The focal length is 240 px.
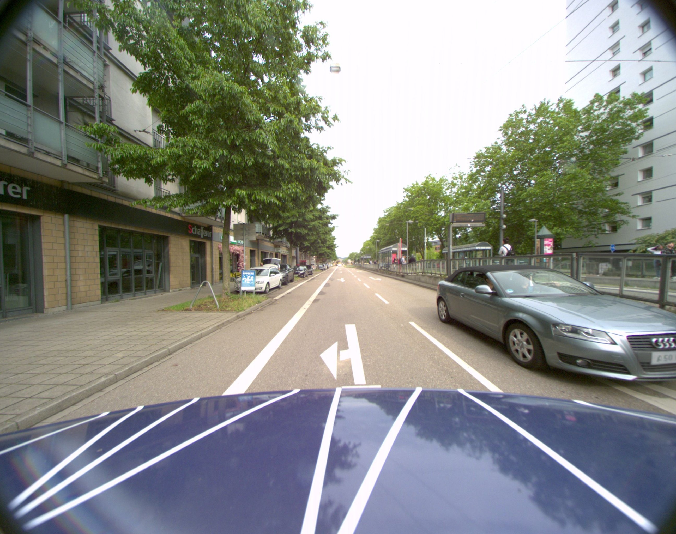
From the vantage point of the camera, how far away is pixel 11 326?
630cm

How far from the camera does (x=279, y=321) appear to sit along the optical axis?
7.30 metres

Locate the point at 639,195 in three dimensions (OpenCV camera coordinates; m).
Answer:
(34.69, -8.60, 27.47)

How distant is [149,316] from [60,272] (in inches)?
124

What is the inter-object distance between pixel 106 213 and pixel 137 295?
154 inches

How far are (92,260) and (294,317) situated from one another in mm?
7708

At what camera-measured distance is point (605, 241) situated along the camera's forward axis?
3080 centimetres

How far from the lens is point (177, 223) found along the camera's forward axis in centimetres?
1277

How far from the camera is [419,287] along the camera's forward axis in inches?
568

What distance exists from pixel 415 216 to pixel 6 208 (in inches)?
1805

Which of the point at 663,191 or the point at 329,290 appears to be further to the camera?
the point at 663,191

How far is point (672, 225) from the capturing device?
24.6 metres

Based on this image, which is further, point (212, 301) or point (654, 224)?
point (654, 224)

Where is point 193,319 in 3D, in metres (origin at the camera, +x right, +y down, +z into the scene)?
(-4.39, 1.50, 7.14)

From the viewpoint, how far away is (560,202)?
26.1 m

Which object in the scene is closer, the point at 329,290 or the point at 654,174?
the point at 329,290

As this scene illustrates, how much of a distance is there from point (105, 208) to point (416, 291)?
14.1 m

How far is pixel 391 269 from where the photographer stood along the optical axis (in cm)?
2568

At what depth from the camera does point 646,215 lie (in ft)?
87.4

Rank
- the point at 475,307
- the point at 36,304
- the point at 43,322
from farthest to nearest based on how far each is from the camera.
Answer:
the point at 36,304
the point at 43,322
the point at 475,307

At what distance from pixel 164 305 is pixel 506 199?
133 feet

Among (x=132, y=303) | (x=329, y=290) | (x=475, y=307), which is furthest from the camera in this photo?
(x=329, y=290)

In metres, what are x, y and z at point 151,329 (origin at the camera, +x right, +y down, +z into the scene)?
(-4.82, 1.53, 6.10)
